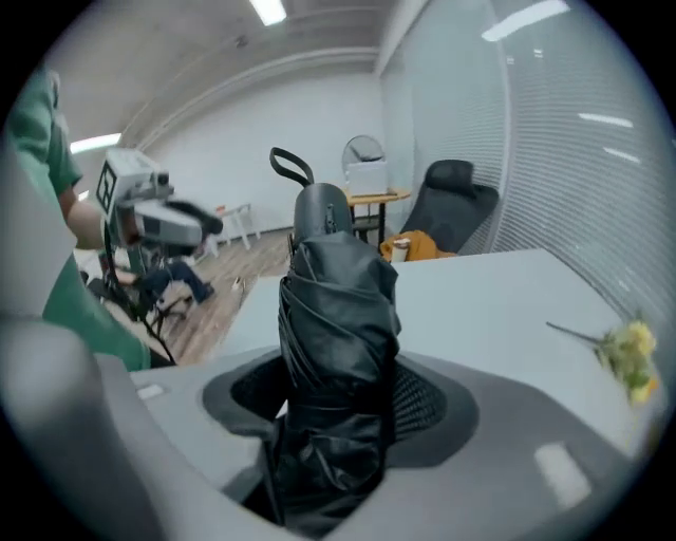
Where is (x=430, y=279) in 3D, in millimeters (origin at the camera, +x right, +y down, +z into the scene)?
(210, 22, 338)

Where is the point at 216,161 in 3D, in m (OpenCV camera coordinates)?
(-2.453, -2.170, 2.341)

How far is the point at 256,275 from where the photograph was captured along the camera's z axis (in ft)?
6.146

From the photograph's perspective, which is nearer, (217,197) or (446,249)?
(446,249)

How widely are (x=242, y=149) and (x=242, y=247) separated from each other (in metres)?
1.877

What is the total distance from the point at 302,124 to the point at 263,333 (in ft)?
10.436

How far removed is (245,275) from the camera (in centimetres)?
191.1

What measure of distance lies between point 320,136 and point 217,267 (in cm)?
277.1

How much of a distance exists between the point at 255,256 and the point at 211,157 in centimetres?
238.0

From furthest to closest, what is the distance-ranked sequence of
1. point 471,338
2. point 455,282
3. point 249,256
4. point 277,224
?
point 277,224, point 249,256, point 455,282, point 471,338

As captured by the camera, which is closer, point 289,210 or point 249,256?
point 249,256

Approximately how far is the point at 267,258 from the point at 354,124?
100.91 inches

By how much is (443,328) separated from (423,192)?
1.012m

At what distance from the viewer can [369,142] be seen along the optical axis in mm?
1938

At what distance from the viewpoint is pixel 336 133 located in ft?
7.124

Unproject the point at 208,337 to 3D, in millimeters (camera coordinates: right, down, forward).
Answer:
(-1169, 609, 1132)

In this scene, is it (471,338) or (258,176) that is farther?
(258,176)

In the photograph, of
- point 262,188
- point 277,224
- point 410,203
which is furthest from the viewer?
point 277,224

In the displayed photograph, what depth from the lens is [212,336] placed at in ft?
3.751

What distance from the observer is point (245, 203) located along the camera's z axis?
2.813m

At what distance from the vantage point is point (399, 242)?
0.831 m

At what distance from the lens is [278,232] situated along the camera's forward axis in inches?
120.50

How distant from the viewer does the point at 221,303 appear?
149.9 cm
